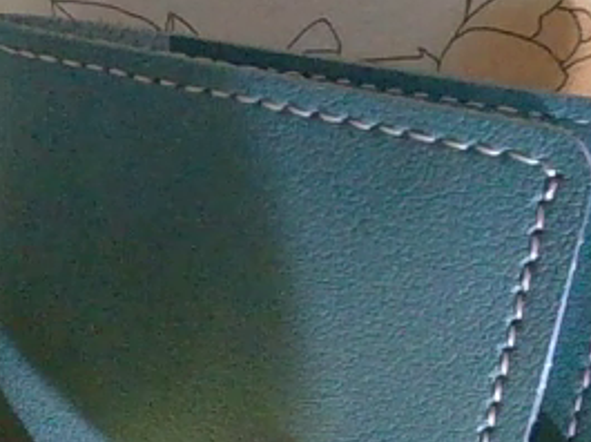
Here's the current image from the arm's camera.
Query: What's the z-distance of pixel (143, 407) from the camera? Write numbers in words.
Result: Four inches
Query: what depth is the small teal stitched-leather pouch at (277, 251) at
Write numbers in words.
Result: Three inches
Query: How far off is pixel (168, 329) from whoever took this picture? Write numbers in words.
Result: Four inches
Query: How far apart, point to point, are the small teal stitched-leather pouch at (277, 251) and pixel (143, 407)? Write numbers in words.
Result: One inch
